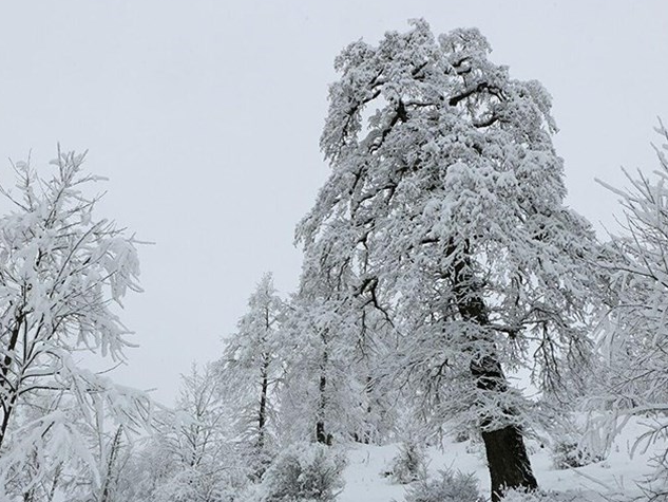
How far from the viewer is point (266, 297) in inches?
868

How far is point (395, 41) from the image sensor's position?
10380mm

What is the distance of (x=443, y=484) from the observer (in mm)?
9355

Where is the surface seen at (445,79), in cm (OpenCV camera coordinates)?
(234, -358, 995)

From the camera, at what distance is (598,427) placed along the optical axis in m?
4.84

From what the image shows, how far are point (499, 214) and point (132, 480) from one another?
16.0 m

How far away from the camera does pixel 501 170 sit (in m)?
8.59

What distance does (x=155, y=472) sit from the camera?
68.1ft

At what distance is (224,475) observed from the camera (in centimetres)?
1419

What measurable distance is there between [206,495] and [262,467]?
608 cm

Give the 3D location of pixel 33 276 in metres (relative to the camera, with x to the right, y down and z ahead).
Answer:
(-2.94, 0.25, 4.60)

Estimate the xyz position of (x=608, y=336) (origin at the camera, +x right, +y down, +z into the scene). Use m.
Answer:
(3.03, 0.94, 5.32)

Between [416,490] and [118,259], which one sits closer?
[118,259]

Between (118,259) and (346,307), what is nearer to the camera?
(118,259)

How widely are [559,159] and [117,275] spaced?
8.12 metres

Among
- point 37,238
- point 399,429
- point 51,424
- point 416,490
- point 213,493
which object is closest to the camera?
point 51,424

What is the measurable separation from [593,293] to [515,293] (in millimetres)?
1369

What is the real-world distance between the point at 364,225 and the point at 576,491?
243 inches

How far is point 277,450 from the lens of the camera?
19.0 metres

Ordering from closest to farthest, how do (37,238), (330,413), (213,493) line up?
1. (37,238)
2. (213,493)
3. (330,413)

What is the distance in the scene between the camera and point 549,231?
8.24m

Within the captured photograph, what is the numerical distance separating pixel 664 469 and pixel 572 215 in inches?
194

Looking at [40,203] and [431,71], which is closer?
[40,203]
